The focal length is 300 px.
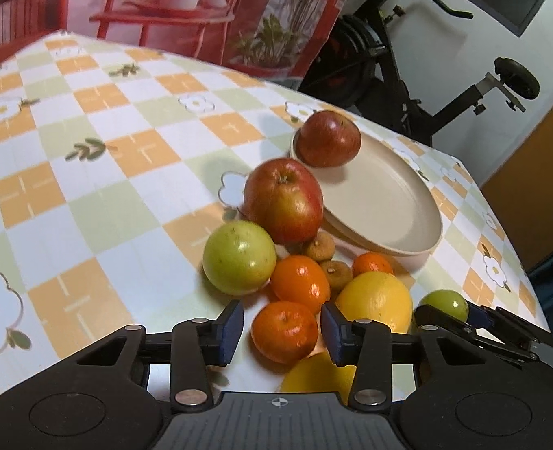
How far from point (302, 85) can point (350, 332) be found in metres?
1.491

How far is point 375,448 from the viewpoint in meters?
0.043

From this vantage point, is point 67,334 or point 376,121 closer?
point 67,334

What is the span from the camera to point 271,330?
0.165m

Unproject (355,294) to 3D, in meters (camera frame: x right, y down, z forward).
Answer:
(0.049, 0.043, 0.183)

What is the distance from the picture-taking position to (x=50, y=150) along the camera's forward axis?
0.209 m

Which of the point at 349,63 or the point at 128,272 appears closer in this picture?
the point at 128,272

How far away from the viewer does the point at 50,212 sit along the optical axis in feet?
0.586

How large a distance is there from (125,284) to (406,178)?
34.8 cm

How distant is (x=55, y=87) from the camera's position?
0.855 feet

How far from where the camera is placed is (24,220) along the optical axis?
0.165 m

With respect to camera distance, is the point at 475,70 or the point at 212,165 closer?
the point at 212,165

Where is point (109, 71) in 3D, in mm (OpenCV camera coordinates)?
(-217, -201, 315)

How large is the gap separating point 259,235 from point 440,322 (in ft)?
0.504

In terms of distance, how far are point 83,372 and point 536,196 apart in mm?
995

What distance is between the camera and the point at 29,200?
0.576 ft

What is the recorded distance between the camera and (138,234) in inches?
7.87

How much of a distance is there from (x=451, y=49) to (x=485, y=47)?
172 millimetres

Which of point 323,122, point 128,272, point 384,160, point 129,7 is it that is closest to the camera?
point 128,272

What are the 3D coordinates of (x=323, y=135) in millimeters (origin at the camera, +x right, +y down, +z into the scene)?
(46, -87, 286)

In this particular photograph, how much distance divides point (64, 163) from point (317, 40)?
3.998 ft

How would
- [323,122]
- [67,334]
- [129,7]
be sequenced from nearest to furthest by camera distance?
[67,334] → [323,122] → [129,7]

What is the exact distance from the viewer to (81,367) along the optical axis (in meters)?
0.062
